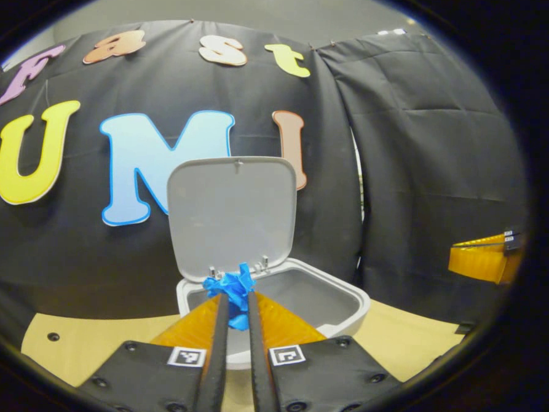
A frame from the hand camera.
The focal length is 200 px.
1. camera to the surface at x=329, y=75 distance pls
76.6 cm.
2. Is the surface at x=134, y=174 located more distant from the camera compared to the surface at x=307, y=340? Answer yes or no.
Yes.
3. Camera-to-surface at x=174, y=315 range?
46.7 cm.
4. Not the pixel distance, the real one: how far is the surface at x=169, y=141 from the surface at x=307, y=340?
53.7 cm.
5. Depth of the surface at x=169, y=141 from the viewer?
43.8 cm.
6. How far from the camera would you say the surface at x=228, y=110 is?
52.3 cm.
7. Length of the straight line joining the surface at x=134, y=174 and the surface at x=228, y=110?
34.7 cm.
8. Give me the range from the camera to the surface at x=191, y=121.
45.8 cm.
